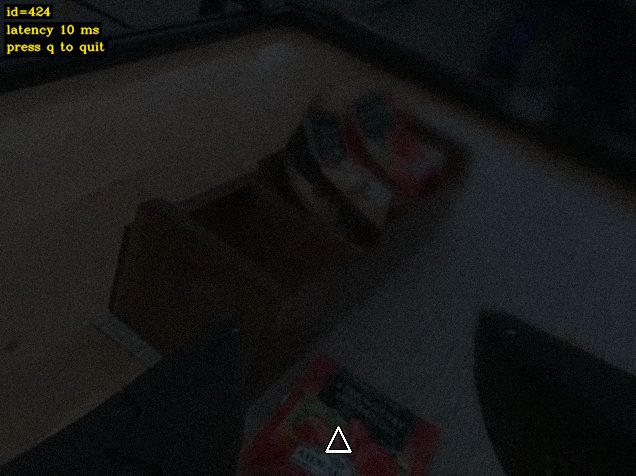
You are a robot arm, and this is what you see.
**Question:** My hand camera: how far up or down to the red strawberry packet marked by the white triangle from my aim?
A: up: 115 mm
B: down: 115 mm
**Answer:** B

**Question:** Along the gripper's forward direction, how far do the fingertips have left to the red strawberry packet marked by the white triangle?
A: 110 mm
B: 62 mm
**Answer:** A

